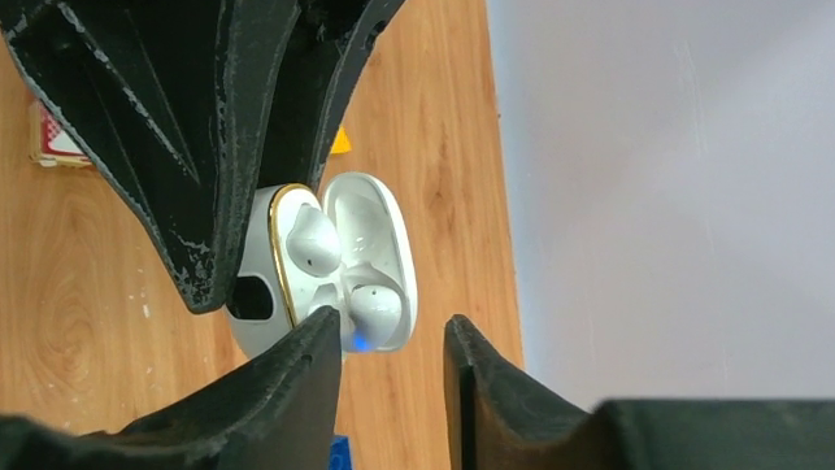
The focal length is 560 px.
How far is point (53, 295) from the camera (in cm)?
32.1
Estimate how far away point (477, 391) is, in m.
0.090
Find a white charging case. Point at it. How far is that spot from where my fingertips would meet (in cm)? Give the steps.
Where the fingertips would meet: at (390, 320), depth ≈ 14.9 cm
White charging case: at (282, 294), depth ≈ 13.9 cm
Forward = object depth − fingertip depth = 13.9 − 14.9 = -1.0 cm
Right of the fingertips ≈ -2.7 cm
Down from the fingertips ≈ -0.8 cm
Total distance = √(forward² + right² + down²) = √((-1.0)² + (-2.7)² + (-0.8)²) = 3.0 cm
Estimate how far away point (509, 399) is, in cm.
8.5
